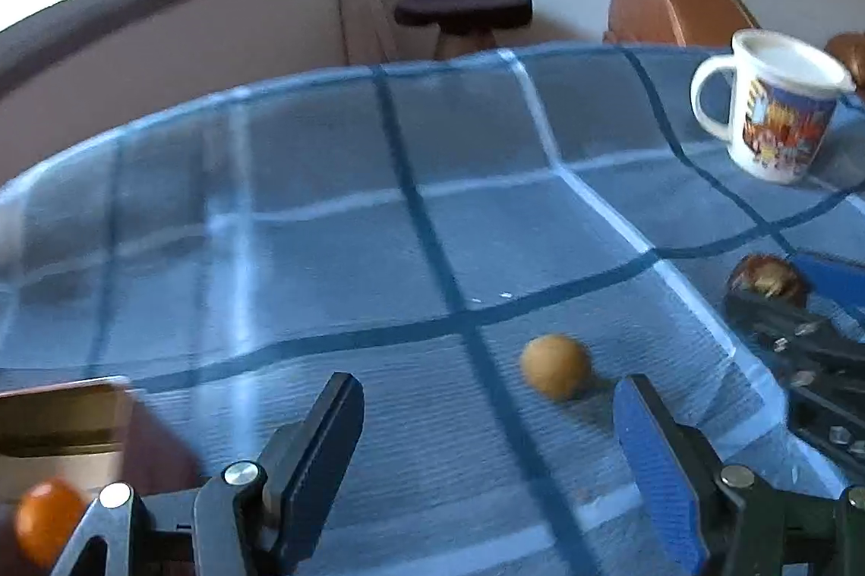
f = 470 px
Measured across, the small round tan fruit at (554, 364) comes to 2.7 cm.
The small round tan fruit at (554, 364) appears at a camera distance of 16.8 cm.
